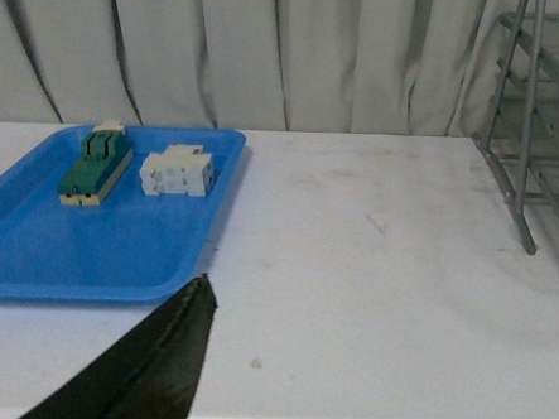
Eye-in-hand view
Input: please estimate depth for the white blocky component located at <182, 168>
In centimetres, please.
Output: 59.3 centimetres
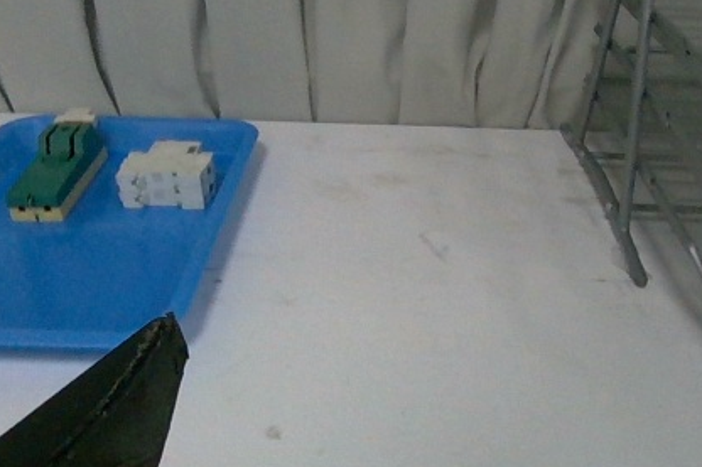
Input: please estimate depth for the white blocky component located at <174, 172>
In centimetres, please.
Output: 59.4 centimetres
